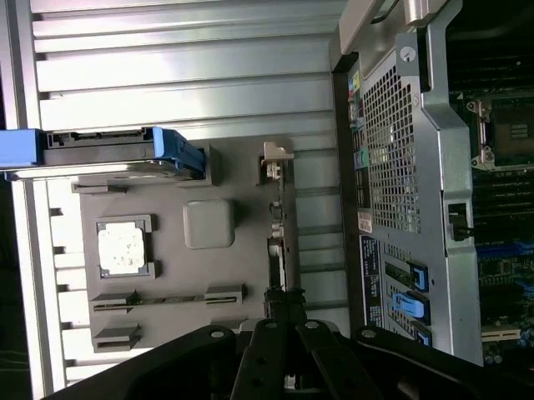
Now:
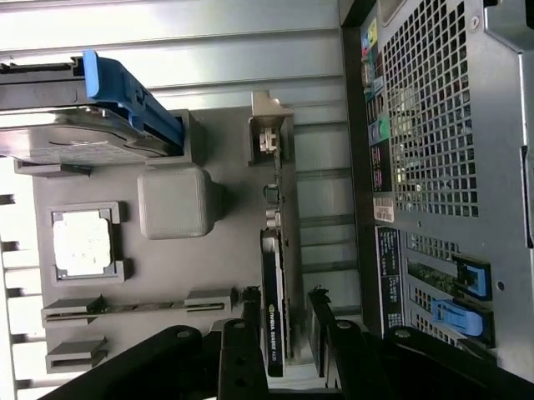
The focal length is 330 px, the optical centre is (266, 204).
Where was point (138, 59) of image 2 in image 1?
[165, 97]
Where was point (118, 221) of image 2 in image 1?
[150, 230]
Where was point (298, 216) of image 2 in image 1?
[296, 226]
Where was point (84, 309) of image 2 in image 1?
[124, 301]
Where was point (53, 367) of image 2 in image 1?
[99, 348]
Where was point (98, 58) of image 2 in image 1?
[163, 130]
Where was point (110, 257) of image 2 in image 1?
[144, 260]
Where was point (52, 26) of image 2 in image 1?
[96, 70]
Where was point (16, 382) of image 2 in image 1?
[64, 361]
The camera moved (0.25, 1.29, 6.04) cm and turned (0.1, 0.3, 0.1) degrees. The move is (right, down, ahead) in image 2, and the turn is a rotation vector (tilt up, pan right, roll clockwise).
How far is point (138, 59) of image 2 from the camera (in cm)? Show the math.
Same point in image 1: (165, 97)
Lens distortion: small
Without the rotation = (165, 97) rotated by (-0.1, -0.3, -0.1) degrees = (163, 98)
Parallax in y = 98 - 59 = 39 px
Pixels from centre = 98 - 204 = -106 px
Depth = (focal length × move down - pixels from centre × move ahead) / parallax = (330 × 1.29 - (-106) × 6.04) / 39 = (425.7 - (-640.24)) / 39 = 1065.94 / 39 = 27.3 cm
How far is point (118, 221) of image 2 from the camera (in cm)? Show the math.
Same point in image 1: (150, 230)
Lens distortion: small
Without the rotation = (150, 230) rotated by (-0.1, -0.3, -0.1) degrees = (148, 231)
Parallax in x = 148 - 118 = 30 px
Pixels from centre = 148 - 266 = -118 px
Depth = (focal length × move right - pixels from centre × move ahead) / parallax = (330 × 0.25 - (-118) × 6.04) / 30 = (82.5 - (-712.72)) / 30 = 795.22 / 30 = 26.5 cm
